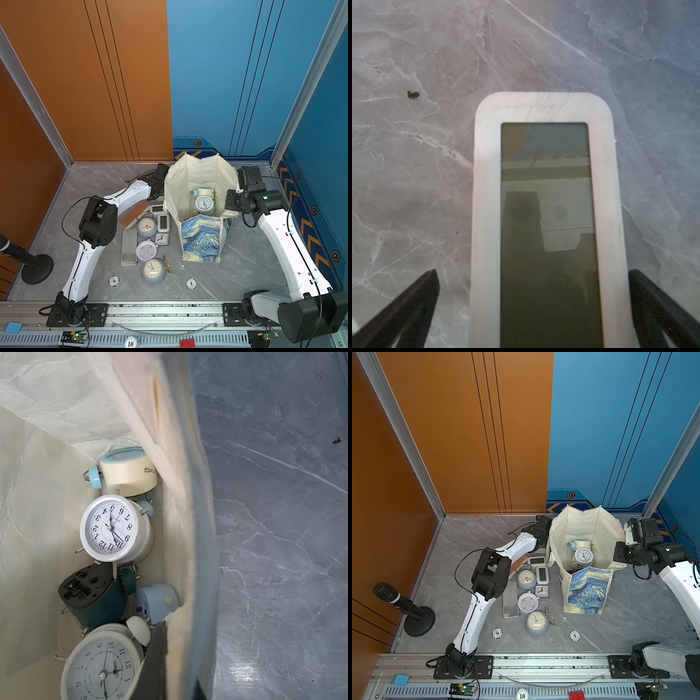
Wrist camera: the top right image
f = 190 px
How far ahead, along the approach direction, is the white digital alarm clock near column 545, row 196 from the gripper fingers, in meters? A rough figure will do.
0.02 meters
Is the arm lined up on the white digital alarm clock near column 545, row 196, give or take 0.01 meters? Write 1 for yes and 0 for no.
0
